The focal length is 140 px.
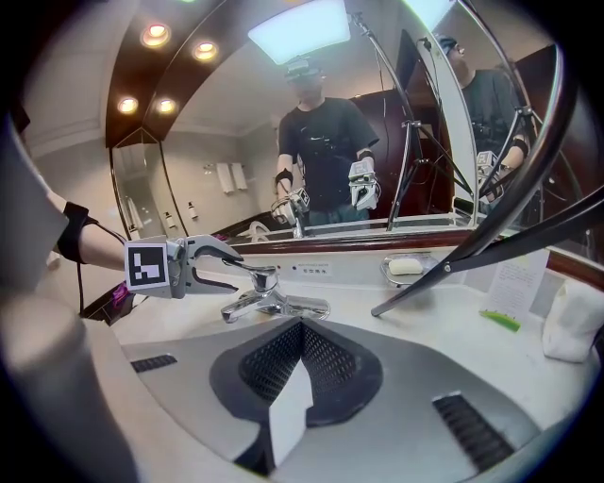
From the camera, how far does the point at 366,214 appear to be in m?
0.845

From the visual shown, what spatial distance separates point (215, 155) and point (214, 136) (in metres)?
0.274

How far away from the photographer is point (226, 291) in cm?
24.5

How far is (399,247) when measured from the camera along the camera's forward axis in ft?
0.810

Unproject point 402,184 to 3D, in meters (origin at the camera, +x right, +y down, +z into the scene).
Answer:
(0.289, -0.174, 0.348)

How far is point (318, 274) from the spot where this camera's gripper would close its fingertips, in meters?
0.261

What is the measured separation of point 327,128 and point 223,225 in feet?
4.806

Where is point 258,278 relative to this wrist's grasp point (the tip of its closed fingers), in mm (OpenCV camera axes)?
(-88, 20, 181)

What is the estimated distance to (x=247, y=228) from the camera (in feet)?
6.090

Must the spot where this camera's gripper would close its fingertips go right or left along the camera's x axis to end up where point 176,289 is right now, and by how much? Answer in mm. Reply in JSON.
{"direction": "left", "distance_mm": 201}

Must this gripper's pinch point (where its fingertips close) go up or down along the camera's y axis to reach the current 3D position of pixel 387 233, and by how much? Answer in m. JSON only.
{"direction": "up", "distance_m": 0.074}

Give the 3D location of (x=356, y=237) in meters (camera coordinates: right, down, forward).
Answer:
(0.110, -0.014, 0.286)

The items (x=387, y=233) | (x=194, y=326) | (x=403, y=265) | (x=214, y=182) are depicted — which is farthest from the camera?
(x=214, y=182)

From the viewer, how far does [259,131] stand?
1.598 meters

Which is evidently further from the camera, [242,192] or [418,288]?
[242,192]

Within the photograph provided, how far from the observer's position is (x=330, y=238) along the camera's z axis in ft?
1.025

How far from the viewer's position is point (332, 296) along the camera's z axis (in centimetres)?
32.4

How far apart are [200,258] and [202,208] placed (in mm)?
986

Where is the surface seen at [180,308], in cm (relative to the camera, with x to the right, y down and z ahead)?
(-44.5, 23.6, 39.6)

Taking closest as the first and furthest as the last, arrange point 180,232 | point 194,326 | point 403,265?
point 403,265 < point 194,326 < point 180,232

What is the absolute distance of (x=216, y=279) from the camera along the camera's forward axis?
21.94 inches

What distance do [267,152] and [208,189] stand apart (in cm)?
91.1

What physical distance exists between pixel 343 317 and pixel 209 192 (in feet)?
5.670

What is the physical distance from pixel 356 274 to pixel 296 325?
0.830ft

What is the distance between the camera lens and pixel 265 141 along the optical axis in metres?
1.638

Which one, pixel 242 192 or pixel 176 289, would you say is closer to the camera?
pixel 176 289

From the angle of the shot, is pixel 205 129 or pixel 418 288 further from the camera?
pixel 205 129
